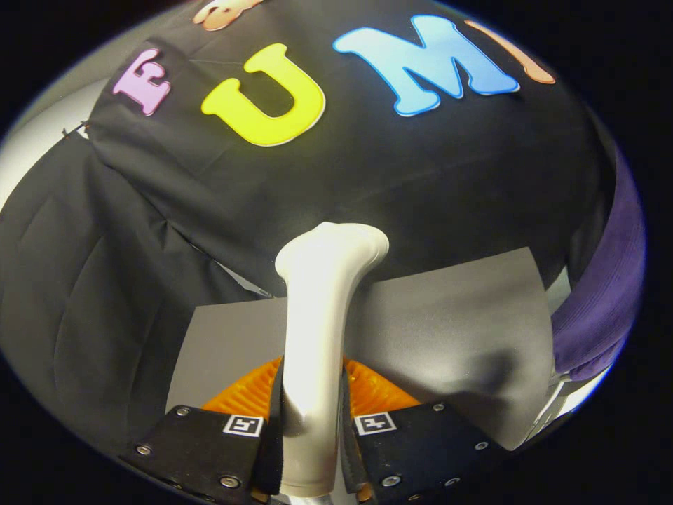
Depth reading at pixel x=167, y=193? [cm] ~57.9cm
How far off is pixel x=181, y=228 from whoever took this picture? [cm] ~67.4cm
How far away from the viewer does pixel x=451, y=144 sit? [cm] ~42.7cm
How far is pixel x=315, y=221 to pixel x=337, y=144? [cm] ~26.7cm
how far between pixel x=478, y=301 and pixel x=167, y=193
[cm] ~82.7cm
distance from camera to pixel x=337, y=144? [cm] ~49.7cm
